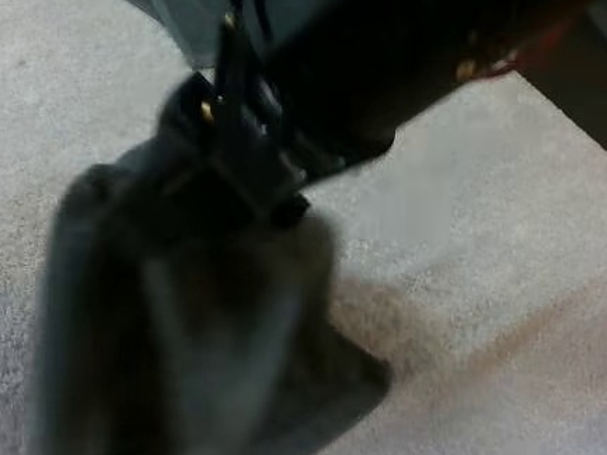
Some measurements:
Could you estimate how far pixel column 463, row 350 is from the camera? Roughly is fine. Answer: It's 20 in away.
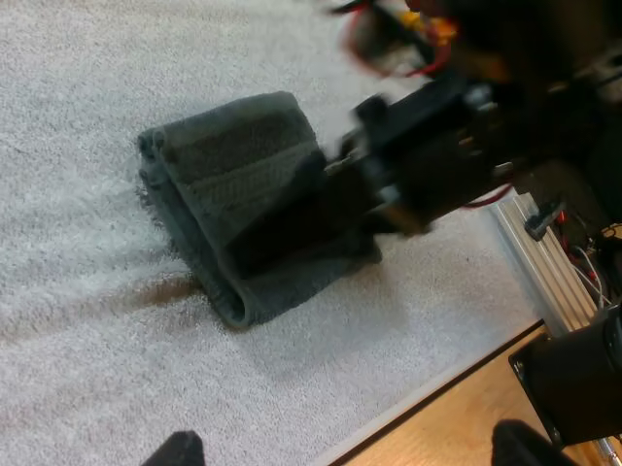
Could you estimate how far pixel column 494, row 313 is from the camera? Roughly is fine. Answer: It's 21 in away.
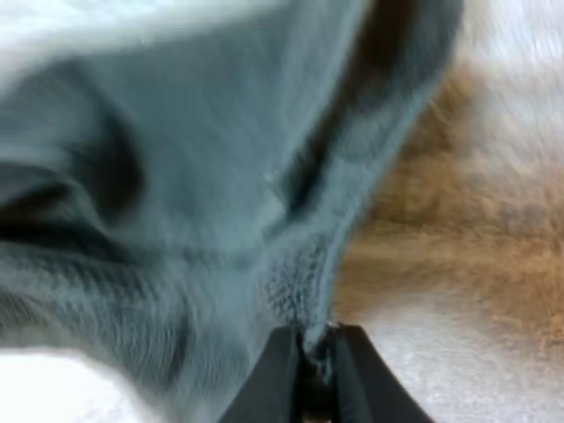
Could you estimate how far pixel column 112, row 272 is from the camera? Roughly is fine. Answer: It's 8 in away.
